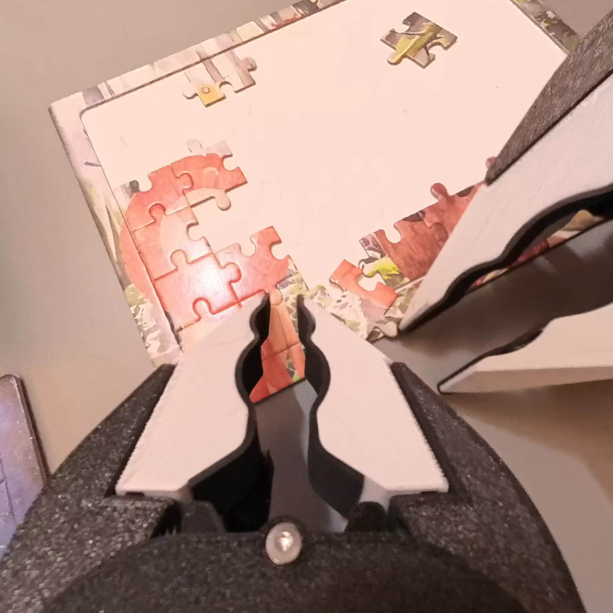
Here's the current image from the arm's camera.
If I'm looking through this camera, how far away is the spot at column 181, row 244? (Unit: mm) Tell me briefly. From the viewpoint of this photo, the spot at column 181, row 244 is 172 mm away.
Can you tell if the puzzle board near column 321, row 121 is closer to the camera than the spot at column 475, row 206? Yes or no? No
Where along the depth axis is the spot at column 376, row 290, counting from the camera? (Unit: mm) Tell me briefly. From the viewpoint of this photo, the spot at column 376, row 290 is 165 mm away.
